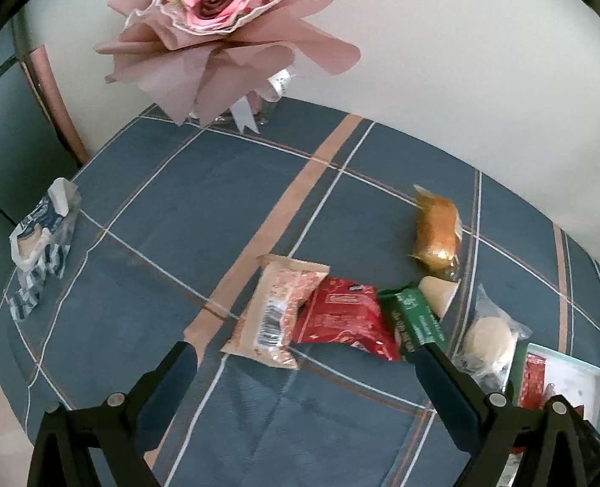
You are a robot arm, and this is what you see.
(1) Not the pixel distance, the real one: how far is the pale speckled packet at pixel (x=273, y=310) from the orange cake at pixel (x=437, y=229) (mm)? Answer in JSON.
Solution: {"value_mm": 184}
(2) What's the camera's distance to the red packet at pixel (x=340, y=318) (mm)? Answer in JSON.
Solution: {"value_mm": 206}
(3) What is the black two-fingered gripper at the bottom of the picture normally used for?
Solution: Gripping and picking things up
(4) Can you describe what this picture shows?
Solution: A black gripper reaches over a table with a dark blue checked cover, where several wrapped snack packets lie in front of a pink paper-wrapped bouquet.
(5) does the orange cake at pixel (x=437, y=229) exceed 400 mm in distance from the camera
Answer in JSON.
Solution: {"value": false}
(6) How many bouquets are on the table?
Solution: Just one
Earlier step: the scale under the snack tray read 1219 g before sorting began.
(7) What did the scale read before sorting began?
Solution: 1219 g
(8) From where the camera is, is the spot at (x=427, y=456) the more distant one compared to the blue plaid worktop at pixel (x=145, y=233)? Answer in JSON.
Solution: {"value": false}
